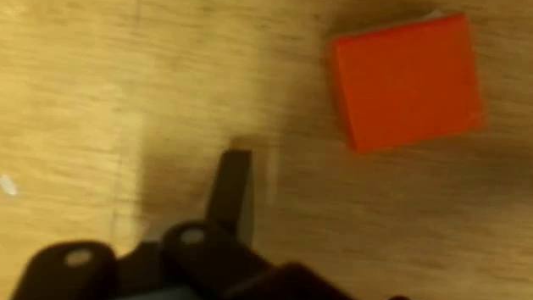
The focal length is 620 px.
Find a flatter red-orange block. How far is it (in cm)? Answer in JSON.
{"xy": [408, 92], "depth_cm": 14.5}
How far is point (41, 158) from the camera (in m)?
0.16
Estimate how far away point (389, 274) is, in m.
0.17
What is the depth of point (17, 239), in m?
0.16
